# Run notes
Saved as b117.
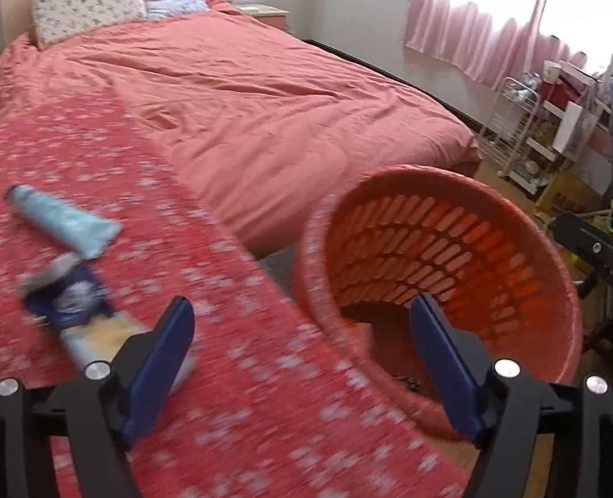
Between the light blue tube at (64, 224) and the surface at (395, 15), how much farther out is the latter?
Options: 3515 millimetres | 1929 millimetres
1929 millimetres
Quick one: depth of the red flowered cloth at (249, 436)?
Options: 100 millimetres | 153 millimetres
153 millimetres
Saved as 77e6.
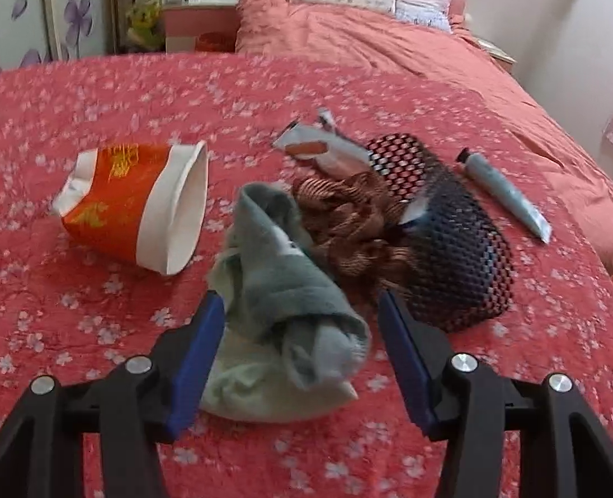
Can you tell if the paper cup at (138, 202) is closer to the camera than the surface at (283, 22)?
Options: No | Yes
Yes
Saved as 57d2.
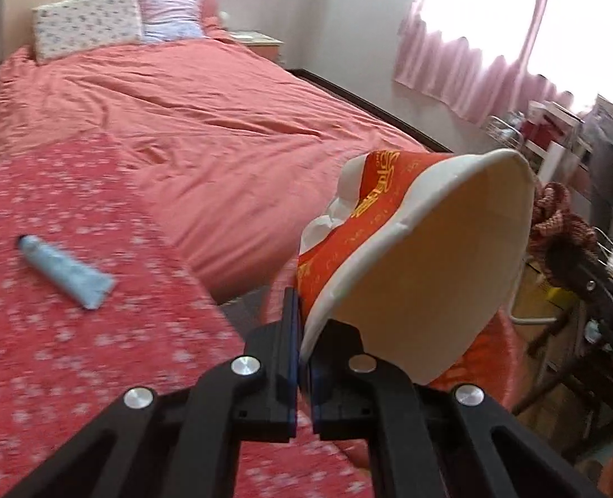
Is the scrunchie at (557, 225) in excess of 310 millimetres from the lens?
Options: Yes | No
No
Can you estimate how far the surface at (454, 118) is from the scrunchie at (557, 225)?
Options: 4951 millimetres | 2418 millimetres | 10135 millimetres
2418 millimetres
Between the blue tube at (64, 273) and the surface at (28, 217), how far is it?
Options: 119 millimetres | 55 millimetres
119 millimetres
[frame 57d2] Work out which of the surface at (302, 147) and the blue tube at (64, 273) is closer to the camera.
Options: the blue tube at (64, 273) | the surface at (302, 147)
the blue tube at (64, 273)
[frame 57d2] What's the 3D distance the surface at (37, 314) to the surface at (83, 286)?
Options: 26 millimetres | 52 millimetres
52 millimetres
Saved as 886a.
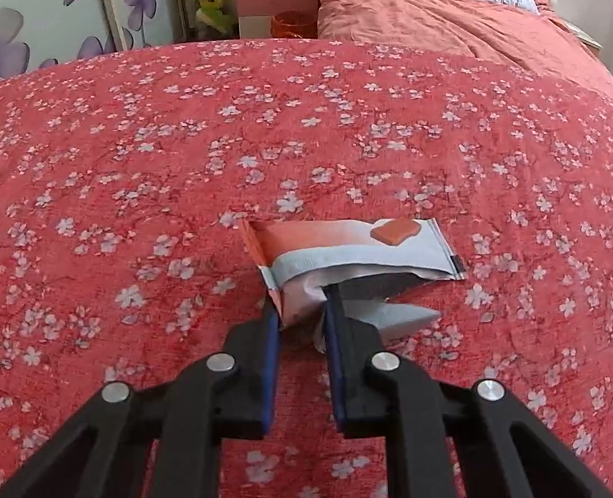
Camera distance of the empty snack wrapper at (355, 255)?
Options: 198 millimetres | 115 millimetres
115 millimetres
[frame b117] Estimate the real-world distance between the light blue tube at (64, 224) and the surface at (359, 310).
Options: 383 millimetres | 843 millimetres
383 millimetres
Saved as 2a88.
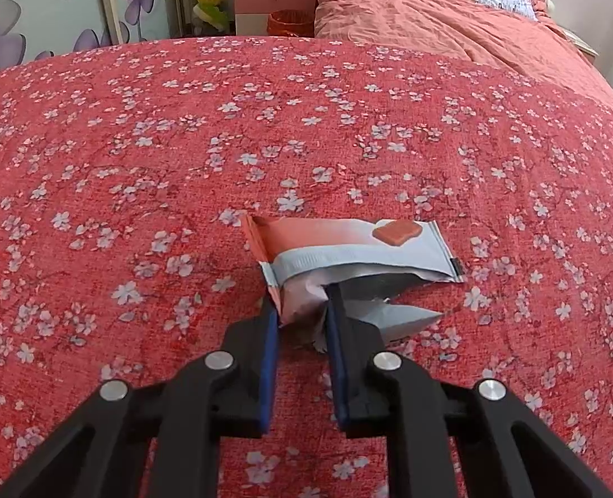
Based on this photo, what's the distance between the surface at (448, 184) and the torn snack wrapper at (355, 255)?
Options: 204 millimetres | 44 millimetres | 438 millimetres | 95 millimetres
95 millimetres
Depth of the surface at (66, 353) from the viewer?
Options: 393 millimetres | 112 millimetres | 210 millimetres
112 millimetres
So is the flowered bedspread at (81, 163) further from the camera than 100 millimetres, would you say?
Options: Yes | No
Yes
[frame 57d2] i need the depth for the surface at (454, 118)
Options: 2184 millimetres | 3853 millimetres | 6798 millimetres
2184 millimetres
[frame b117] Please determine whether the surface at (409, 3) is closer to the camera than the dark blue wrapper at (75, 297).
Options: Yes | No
No
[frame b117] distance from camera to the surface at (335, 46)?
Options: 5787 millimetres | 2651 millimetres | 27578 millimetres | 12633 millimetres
2651 millimetres
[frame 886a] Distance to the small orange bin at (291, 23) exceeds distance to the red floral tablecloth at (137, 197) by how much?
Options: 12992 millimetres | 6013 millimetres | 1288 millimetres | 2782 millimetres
1288 millimetres
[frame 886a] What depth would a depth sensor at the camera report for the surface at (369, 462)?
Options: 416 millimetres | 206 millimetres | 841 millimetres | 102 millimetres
102 millimetres
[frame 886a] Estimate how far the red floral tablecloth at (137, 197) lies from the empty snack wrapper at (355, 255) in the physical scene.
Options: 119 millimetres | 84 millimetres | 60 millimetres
119 millimetres
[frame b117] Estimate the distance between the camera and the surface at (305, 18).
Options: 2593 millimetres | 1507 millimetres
2593 millimetres
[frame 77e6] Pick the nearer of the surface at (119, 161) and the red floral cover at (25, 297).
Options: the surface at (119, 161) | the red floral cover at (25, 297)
the red floral cover at (25, 297)
